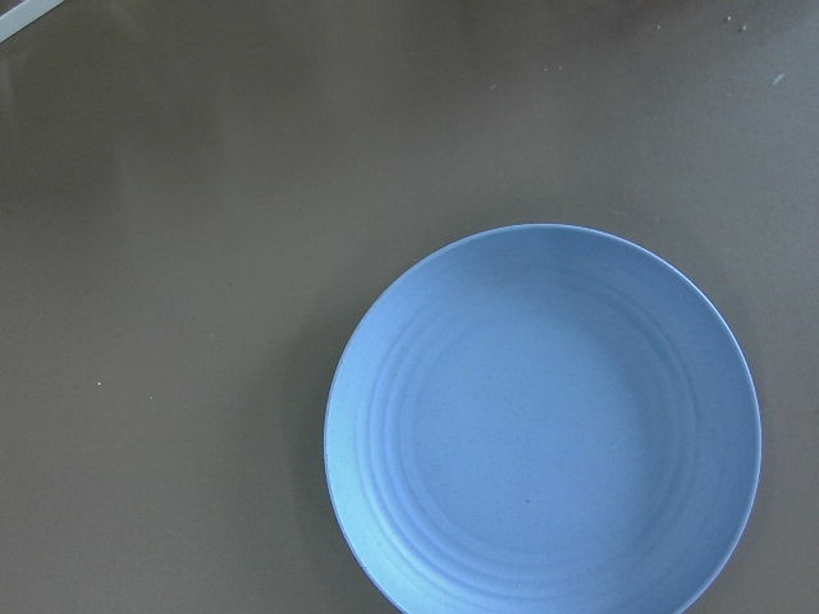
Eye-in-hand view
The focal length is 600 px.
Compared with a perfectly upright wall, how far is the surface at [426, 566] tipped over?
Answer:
72°
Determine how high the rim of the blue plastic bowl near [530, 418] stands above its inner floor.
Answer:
1.9 centimetres
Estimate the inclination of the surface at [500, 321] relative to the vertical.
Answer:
84°
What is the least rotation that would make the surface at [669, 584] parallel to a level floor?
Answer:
27°
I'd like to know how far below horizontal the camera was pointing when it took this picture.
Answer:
88°
